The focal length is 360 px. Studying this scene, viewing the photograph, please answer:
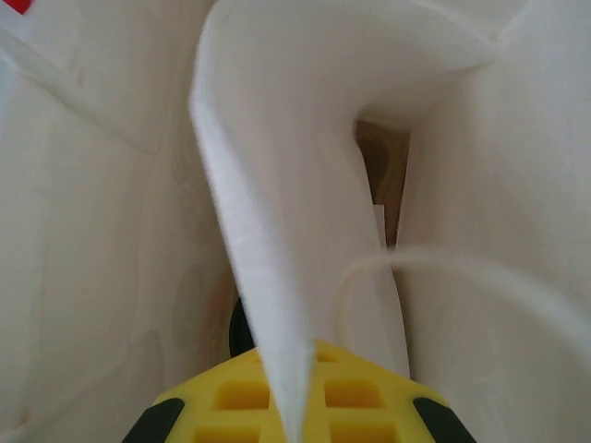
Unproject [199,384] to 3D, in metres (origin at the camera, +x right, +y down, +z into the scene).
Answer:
(-0.017, 0.031, 0.068)

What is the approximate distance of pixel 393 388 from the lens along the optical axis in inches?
2.58

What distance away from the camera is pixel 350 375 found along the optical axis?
7.1 centimetres

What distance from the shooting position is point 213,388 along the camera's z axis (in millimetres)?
68

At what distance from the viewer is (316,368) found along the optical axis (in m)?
0.074

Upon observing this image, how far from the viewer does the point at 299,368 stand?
73mm

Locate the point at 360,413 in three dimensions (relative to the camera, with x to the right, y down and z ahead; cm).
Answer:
(1.1, 3.1, 5.9)

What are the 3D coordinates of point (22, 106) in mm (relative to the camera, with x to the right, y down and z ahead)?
(-250, -108, 334)

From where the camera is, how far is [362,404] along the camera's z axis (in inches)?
2.82

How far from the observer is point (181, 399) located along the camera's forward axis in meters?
0.063

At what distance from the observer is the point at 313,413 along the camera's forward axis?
0.059 m

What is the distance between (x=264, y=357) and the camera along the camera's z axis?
0.256ft

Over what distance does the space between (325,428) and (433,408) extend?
0.061ft
